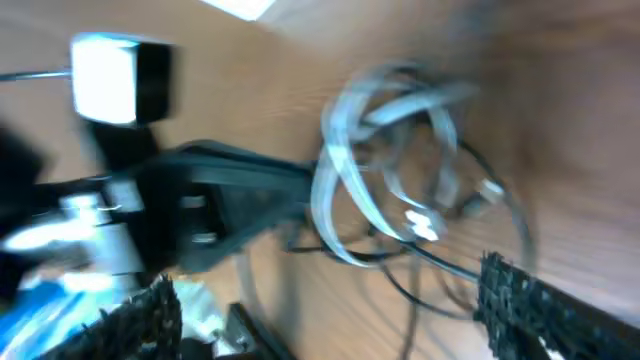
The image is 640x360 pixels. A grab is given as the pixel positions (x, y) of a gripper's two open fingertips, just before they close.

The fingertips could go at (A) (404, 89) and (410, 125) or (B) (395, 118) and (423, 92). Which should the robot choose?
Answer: B

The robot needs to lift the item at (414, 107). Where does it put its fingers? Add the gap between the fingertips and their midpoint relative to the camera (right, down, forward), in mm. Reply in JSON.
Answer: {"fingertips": [[393, 121], [422, 91]], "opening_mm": 41, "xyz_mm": [86, -68, 308]}

